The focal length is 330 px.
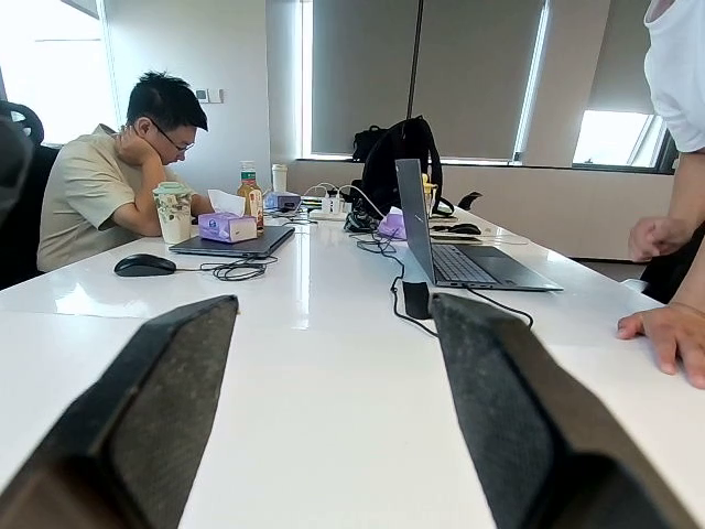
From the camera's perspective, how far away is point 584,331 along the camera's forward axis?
502 mm

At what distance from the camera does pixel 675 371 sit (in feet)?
1.330

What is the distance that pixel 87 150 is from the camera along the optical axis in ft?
3.065

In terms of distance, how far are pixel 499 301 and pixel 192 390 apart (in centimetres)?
60.8

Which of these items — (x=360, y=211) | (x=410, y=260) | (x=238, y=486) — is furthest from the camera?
(x=360, y=211)

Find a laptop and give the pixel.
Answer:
[463, 259]

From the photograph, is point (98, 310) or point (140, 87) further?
point (140, 87)

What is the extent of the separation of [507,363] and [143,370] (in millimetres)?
67

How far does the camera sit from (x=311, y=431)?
0.302 m

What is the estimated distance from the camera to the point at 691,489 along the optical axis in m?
0.256

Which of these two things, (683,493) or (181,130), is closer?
(683,493)

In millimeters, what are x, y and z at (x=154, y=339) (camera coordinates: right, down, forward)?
(-39, 11, 68)

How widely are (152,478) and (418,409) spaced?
306mm

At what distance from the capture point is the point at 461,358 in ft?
0.270

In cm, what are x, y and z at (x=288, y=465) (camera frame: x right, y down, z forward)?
(-4.6, 14.6, 26.8)

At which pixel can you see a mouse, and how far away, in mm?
(144, 266), 647 mm

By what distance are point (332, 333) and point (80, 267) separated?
1.854ft

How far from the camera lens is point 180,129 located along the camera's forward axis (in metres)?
1.019

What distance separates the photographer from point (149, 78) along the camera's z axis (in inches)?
38.56
